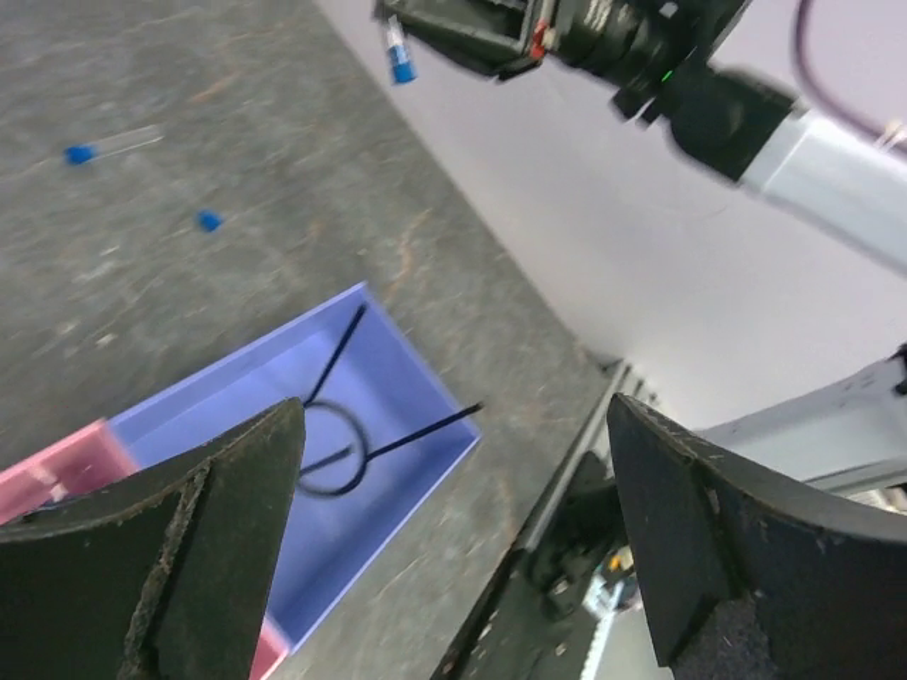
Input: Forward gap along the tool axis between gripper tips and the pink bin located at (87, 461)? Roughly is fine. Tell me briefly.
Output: Something like 67 mm.
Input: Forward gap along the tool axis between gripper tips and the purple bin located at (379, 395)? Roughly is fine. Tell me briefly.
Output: Something like 209 mm.
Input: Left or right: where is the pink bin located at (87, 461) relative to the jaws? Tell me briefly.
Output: Going by the photo, left.
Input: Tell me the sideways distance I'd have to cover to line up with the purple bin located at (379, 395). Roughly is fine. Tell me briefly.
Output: 74 mm to the left or so.
